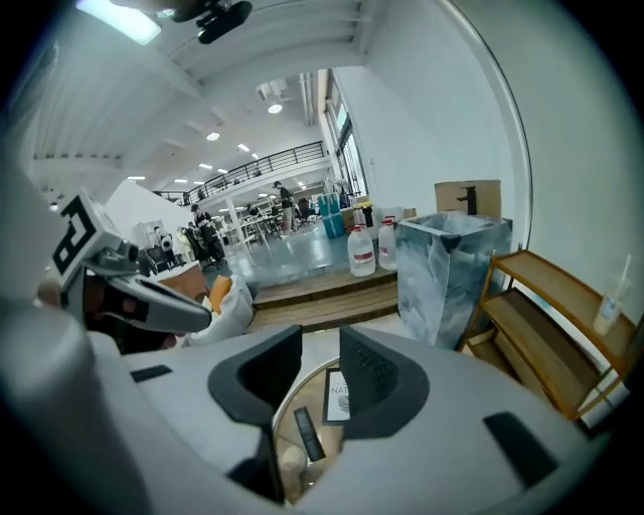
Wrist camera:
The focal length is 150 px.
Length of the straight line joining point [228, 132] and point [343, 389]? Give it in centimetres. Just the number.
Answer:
762.4
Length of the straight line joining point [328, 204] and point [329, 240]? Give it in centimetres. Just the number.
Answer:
70.0
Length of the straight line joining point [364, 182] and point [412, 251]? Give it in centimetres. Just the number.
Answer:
318.1
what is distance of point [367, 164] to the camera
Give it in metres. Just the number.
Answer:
2.319
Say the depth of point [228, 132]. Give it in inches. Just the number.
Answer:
177.8
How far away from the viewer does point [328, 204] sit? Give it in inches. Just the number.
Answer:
111.8
